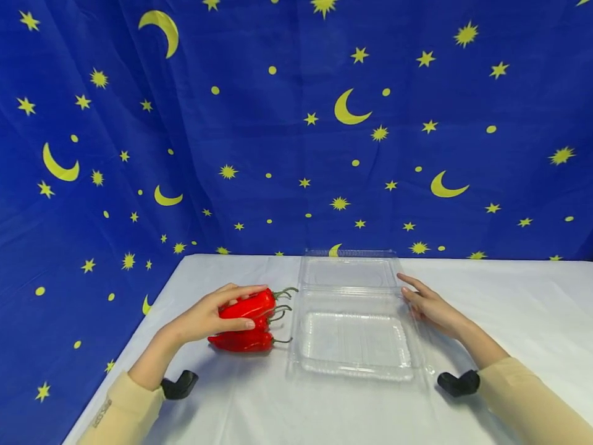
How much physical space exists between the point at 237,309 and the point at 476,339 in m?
0.363

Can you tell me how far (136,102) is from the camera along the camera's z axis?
54.5 centimetres

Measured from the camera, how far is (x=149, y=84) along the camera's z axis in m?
0.514

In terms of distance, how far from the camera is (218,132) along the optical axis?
0.582 metres

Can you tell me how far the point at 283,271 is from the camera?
739mm

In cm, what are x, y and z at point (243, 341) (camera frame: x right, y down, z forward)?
(-10.3, 25.6, 55.7)

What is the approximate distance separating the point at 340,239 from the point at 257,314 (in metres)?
0.378

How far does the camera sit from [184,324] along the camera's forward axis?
396mm

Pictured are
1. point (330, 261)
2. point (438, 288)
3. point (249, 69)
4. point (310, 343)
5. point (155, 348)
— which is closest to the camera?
point (155, 348)

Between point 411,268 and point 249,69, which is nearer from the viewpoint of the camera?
point 249,69

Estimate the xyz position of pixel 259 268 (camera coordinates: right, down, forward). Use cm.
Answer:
(-9.7, 13.5, 75.5)

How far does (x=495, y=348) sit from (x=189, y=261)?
690 mm

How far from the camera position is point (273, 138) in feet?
1.947

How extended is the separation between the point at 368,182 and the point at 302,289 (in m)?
0.304

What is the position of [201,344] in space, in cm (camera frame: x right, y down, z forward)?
(-18.8, 27.0, 56.3)

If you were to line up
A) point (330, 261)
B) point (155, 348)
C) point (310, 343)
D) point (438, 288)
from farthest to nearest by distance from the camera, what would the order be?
point (330, 261) → point (438, 288) → point (310, 343) → point (155, 348)

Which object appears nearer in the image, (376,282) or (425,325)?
(425,325)

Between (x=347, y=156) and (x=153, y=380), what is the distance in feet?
1.786

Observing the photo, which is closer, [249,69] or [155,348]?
[155,348]

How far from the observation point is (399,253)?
748 millimetres

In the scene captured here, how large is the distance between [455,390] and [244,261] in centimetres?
52.6

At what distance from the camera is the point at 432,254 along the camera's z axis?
74.4 cm

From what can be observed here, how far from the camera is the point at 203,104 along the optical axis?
0.547m
